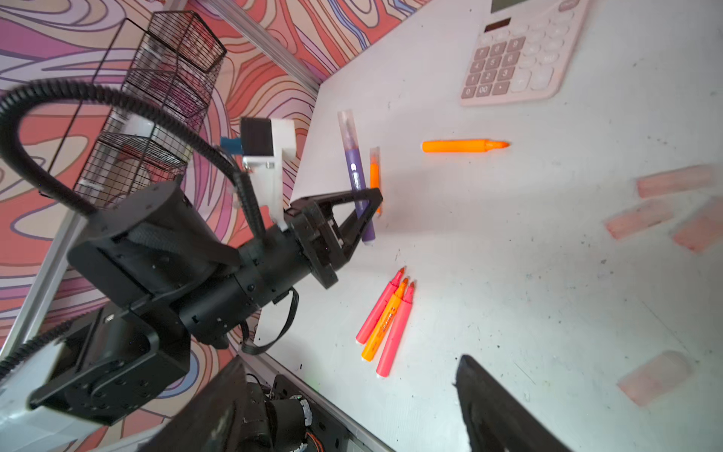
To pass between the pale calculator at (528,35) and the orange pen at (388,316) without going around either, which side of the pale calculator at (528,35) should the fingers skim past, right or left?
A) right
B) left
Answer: B
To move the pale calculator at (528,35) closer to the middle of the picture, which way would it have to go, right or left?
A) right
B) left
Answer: B
